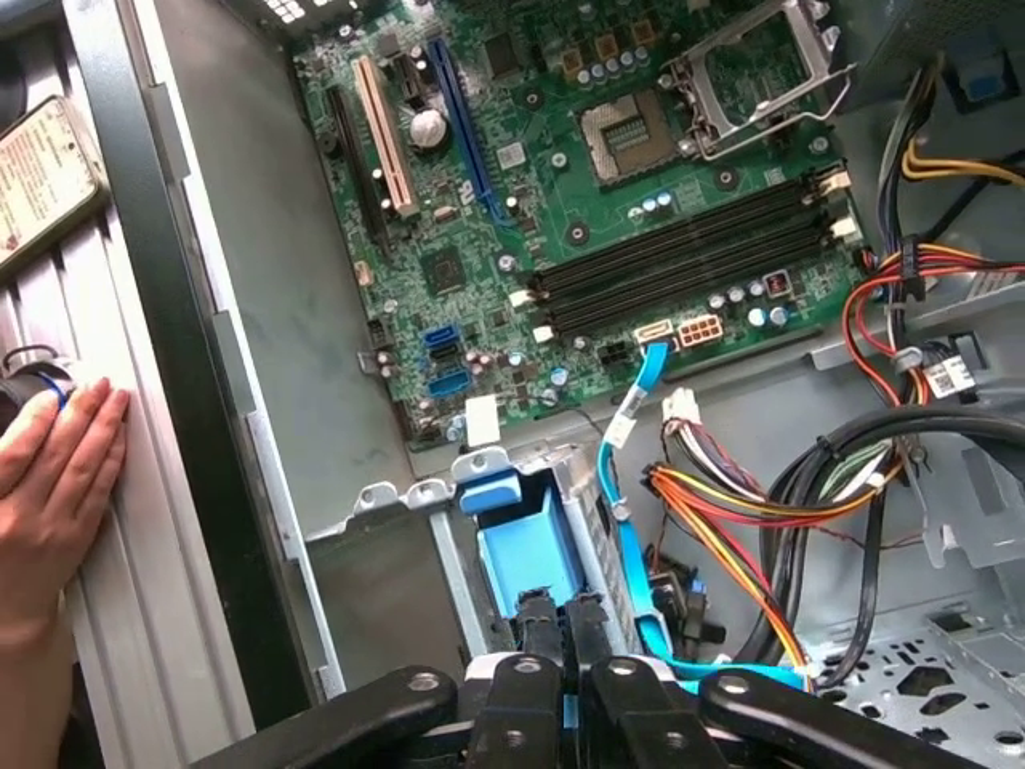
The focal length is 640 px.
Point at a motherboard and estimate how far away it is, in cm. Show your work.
Position in the image: (574, 185)
Edge pixels: (347, 239), (826, 121)
Size in pixels = sqrt((826 - 347)^2 + (239 - 121)^2) = 493 px
Real size ≈ 24.8 cm
Depth = focal length * real size / size in pixels = 640 * 24.8 / 493 = 32.2 cm
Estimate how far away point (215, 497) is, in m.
0.183
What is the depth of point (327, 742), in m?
0.089
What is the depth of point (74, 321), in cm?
41.2
